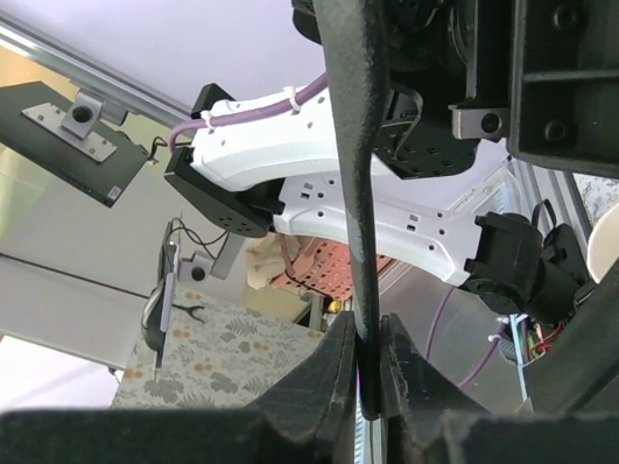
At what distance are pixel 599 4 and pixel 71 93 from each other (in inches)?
36.24

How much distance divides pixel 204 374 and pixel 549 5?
2.187 meters

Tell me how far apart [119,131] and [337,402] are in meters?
0.934

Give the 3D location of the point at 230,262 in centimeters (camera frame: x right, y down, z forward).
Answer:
(-13.3, 5.4, 89.3)

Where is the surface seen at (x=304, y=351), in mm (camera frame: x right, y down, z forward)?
(-16, 567, 2388)

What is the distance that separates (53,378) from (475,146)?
288.0cm

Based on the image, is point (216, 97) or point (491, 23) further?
point (216, 97)

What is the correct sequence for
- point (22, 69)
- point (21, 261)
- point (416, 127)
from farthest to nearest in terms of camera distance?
point (22, 69)
point (21, 261)
point (416, 127)

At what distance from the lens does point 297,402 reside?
0.255 ft

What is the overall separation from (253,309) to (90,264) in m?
0.734

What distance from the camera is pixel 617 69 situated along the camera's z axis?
0.112m

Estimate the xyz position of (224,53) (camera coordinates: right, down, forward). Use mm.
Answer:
(-113, -243, 717)

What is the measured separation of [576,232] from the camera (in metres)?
0.560

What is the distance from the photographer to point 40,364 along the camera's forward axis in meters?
2.677

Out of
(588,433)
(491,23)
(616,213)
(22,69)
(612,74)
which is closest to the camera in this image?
(588,433)

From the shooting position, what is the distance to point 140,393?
2016 mm

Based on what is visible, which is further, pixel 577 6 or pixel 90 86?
pixel 90 86

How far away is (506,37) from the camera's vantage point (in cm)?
15.5

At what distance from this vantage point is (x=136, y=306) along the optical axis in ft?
7.185

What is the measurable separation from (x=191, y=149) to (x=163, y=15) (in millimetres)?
338

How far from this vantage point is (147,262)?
7.527 feet

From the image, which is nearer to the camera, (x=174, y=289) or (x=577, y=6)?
(x=577, y=6)

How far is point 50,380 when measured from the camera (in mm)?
2665
